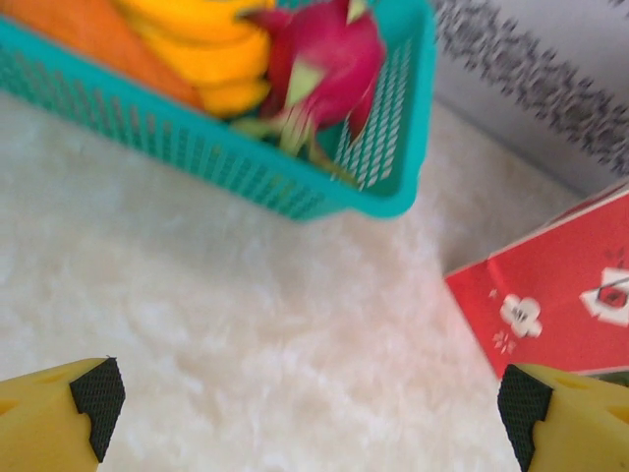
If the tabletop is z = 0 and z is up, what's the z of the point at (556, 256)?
4.4 in

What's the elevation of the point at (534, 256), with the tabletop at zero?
3.8 in

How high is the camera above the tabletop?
11.0 in

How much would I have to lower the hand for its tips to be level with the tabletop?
7.4 in

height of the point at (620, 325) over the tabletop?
4.9 in

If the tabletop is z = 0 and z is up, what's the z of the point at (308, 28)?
3.7 in

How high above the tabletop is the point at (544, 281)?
3.7 in

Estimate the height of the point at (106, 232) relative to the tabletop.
0.0 in

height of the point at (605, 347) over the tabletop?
4.2 in

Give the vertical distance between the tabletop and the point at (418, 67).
4.1 in

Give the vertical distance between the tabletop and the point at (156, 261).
0.0 in

